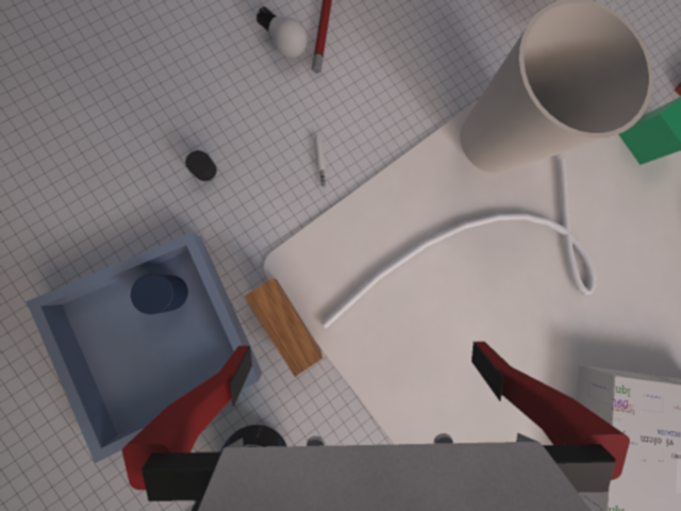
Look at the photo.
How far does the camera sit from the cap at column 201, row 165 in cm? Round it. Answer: 25 cm
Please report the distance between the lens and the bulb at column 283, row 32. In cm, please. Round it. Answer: 26 cm
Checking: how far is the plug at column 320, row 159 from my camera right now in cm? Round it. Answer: 27 cm
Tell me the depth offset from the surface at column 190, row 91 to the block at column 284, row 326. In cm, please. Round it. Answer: -4 cm
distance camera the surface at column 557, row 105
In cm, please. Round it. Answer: 26 cm
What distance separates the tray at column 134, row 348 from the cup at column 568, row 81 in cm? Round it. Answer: 39 cm
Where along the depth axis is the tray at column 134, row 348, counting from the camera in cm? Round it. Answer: 24 cm
